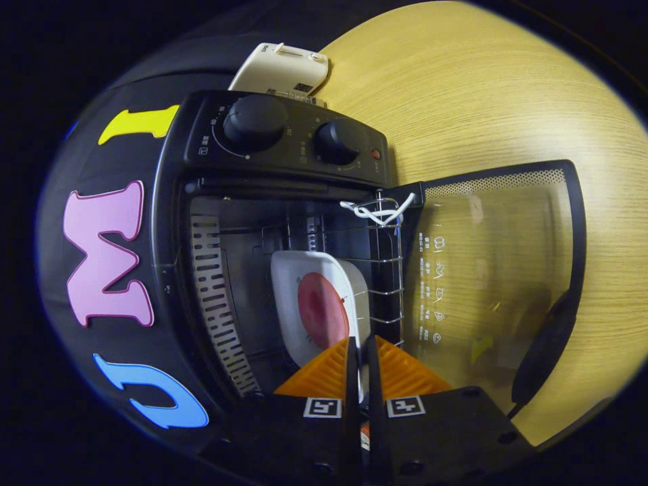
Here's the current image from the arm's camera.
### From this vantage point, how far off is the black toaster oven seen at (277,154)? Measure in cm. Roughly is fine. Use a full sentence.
Measured from the camera, the black toaster oven seen at (277,154) is 11 cm away.

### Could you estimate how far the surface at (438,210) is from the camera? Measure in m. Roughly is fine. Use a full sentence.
The range from the camera to the surface at (438,210) is 0.16 m.

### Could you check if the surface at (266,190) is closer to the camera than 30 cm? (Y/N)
Y

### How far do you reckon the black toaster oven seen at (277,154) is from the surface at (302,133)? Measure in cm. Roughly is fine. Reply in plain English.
Straight-line distance, the black toaster oven seen at (277,154) to the surface at (302,133): 3 cm.

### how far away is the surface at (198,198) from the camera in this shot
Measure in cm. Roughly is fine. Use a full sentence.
Seen from the camera, the surface at (198,198) lies at a depth of 10 cm.

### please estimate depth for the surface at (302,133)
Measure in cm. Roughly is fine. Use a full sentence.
The surface at (302,133) appears at a camera distance of 12 cm.

